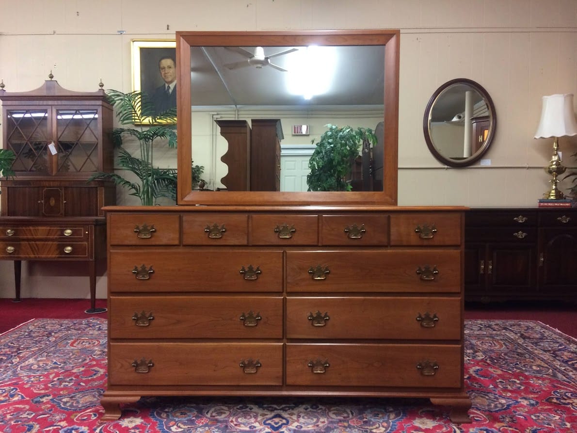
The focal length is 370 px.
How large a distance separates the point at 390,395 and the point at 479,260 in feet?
7.73

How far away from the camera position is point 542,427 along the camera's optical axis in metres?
1.82

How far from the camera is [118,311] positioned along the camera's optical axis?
1.86m

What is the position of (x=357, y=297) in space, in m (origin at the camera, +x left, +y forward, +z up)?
(-0.34, 1.85, -0.41)

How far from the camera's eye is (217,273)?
187 cm

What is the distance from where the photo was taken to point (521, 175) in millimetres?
4129

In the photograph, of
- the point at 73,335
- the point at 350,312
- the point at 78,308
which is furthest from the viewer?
the point at 78,308

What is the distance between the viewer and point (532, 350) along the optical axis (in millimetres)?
2773

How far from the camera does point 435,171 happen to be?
13.7 ft

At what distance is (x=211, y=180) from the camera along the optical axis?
211 centimetres

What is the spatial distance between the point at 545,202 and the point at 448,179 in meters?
0.97

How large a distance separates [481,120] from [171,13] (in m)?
3.61

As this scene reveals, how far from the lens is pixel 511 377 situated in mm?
2355

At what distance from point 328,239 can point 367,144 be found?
62cm

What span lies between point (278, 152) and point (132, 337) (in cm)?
123

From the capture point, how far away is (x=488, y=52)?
4082 mm

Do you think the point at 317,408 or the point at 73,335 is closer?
the point at 317,408

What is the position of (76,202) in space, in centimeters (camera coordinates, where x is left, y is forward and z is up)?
(219, 384, 15)

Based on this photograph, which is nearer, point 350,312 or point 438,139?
point 350,312

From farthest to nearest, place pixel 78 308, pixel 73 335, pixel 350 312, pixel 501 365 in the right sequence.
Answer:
1. pixel 78 308
2. pixel 73 335
3. pixel 501 365
4. pixel 350 312

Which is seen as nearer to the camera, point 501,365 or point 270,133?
point 270,133

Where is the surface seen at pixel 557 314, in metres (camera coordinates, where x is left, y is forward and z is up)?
(-2.67, 3.68, -0.98)

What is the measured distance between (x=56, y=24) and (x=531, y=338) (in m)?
5.62
